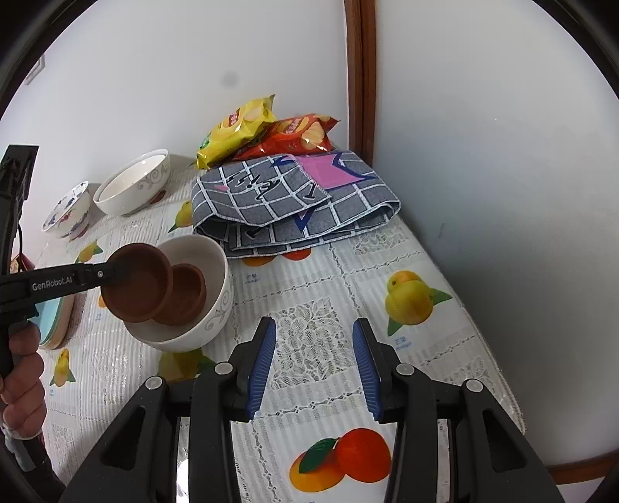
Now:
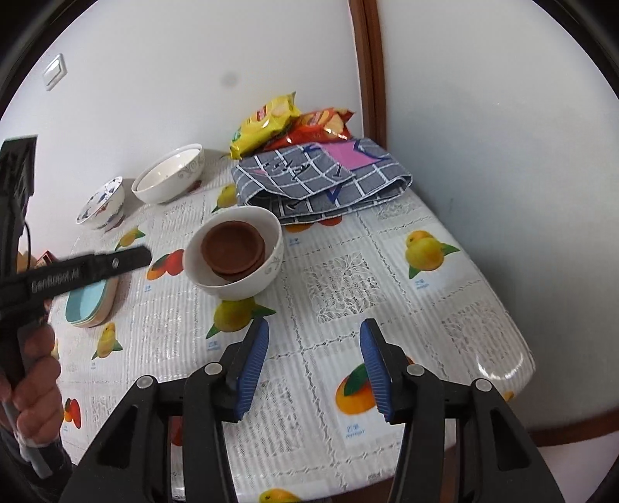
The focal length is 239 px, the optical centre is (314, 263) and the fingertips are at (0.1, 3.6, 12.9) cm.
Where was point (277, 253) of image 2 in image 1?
[221, 305]
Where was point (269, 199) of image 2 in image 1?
[226, 223]
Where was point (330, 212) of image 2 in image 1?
[297, 243]
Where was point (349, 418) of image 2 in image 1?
[305, 495]
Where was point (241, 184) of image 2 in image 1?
[195, 204]
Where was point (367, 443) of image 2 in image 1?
out of view
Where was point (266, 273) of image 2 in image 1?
[206, 329]
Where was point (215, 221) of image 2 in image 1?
[159, 250]
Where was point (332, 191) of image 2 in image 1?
[301, 217]
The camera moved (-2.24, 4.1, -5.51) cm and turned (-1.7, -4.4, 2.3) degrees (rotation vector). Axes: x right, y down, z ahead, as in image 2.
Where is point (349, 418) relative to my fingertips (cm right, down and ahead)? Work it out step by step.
Match in image 1: (305, 495)
Lens distortion: too large to triangulate
Depth by eye: about 18.2 cm
Right of the camera: about 3.2 cm
Down from the camera: about 14.0 cm
Offset = (right, down, depth) - fingertips = (3.2, 14.0, 18.2) - (0.1, 3.6, 12.9) = (3.1, 10.4, 5.3) cm
Between the fingers? no
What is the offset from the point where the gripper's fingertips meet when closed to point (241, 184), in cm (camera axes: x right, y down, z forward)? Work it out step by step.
Match in image 1: (195, 204)
Lens distortion: too large to triangulate
Depth by eye: about 32.3 cm
Right of the camera: about -10.6 cm
Down from the camera: about -11.5 cm
Offset = (right, down, depth) - fingertips = (-10.6, -11.5, 32.3) - (0.1, 3.6, 12.9) = (-10.7, -15.1, 19.4) cm
Between the fingers? no
